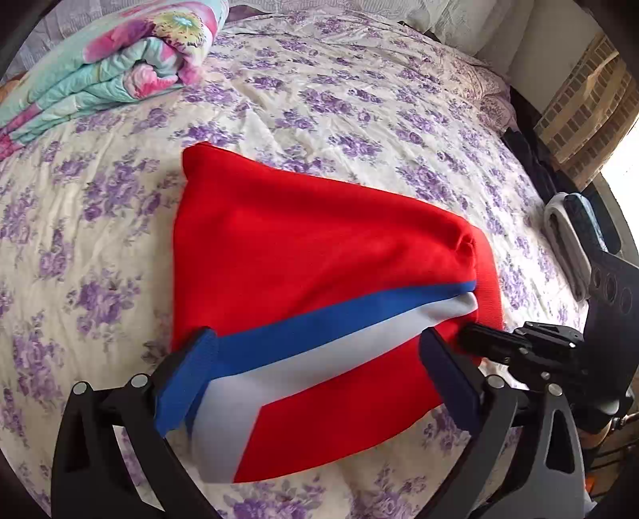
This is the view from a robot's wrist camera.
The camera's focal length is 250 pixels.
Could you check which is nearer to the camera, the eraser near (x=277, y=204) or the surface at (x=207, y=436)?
Not visible
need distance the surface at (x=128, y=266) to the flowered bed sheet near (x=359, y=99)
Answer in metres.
0.364
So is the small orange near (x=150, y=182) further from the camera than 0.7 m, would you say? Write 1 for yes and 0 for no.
Small orange not visible
